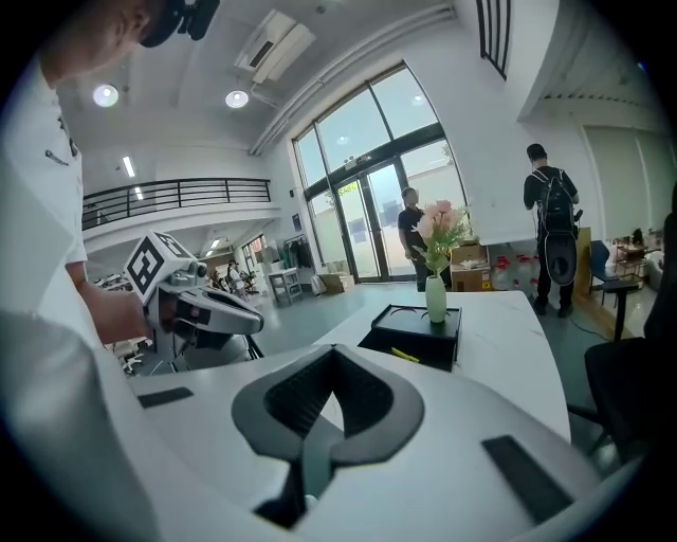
> How far away does the surface at (364, 215) sit from the point where this was shot?
A. 3.38 m
B. 7.34 m
A
> Who's closer to the camera, the surface at (456, 232) or the surface at (306, 365)?
A. the surface at (306, 365)
B. the surface at (456, 232)
A
> Is the surface at (256, 188) farther from the camera than the surface at (378, 235), or is it the other way around?
A. the surface at (378, 235)
B. the surface at (256, 188)
B
> Tell me how far into the scene the surface at (225, 142) sits, measured from the camera.
A. 3.35 m
B. 5.08 m
A
> What's the depth to the surface at (452, 229)?
A. 0.31 m
B. 0.66 m
A
> Quick check: how far is the surface at (456, 232) from the surface at (306, 365)?
A. 0.13 m
B. 0.40 m
C. 0.07 m
D. 0.23 m
B
> Any idea how far the surface at (256, 188) is from the surface at (452, 229)?
A. 8.21 m
B. 5.34 m
B
